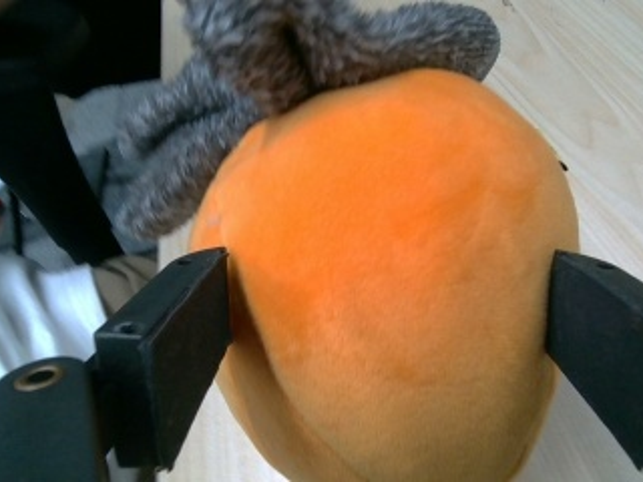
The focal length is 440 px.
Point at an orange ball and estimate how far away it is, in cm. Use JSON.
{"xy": [386, 211], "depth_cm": 8.9}
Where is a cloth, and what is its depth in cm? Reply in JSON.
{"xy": [7, 314], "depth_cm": 28.4}
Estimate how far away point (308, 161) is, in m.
0.093
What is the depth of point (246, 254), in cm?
9.5
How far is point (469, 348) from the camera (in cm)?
8.6
